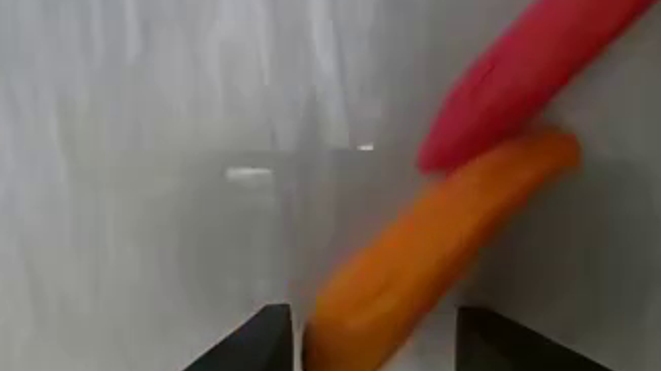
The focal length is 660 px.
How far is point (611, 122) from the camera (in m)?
0.09
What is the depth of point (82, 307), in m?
0.12
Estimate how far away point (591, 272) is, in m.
0.10
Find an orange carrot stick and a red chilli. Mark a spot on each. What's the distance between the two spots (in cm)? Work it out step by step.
Orange carrot stick: at (422, 256), depth ~ 9.3 cm
Red chilli: at (591, 7), depth ~ 8.3 cm
Gap across the image ~ 3.8 cm
Depth gap = 9.3 - 8.3 = 1.0 cm
Distance = sqrt(gap across the image**2 + depth gap**2) = sqrt(3.8**2 + 1.0**2) = 3.9 cm
